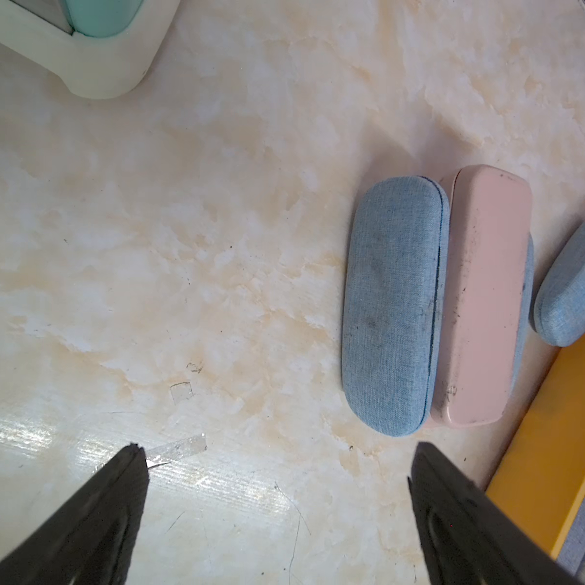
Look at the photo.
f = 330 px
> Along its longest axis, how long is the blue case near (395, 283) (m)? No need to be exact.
0.15 m.
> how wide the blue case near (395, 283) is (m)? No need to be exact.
0.06 m.
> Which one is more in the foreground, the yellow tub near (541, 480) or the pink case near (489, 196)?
The pink case.
